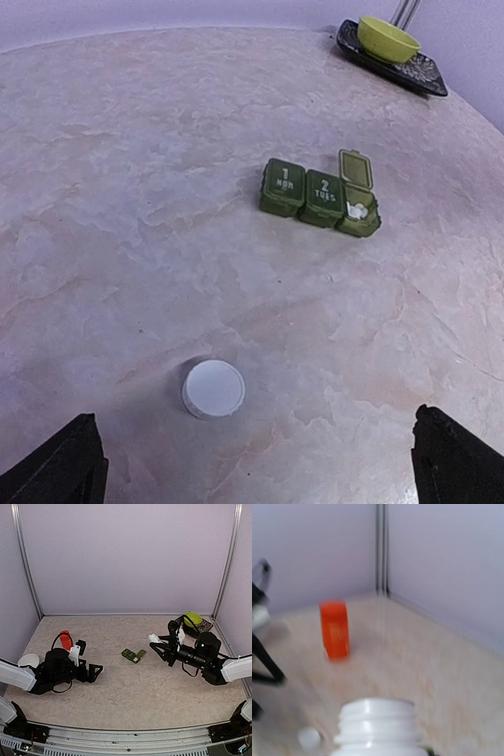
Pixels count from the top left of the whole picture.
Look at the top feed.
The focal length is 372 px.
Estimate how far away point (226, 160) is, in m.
0.288
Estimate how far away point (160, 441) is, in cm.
15.8
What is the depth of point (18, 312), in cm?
17.4
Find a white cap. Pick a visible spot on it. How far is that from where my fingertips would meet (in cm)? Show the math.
Where the fingertips would meet: at (257, 435), depth ≈ 9.4 cm
White cap: at (213, 388), depth ≈ 16.9 cm
Forward = object depth − fingertip depth = 16.9 − 9.4 = 7.5 cm
Right of the fingertips ≈ -2.0 cm
Down from the fingertips ≈ 1.5 cm
Straight-line distance = √(forward² + right² + down²) = √(7.5² + (-2.0)² + 1.5²) = 7.9 cm
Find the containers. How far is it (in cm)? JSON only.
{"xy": [311, 195], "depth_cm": 25.1}
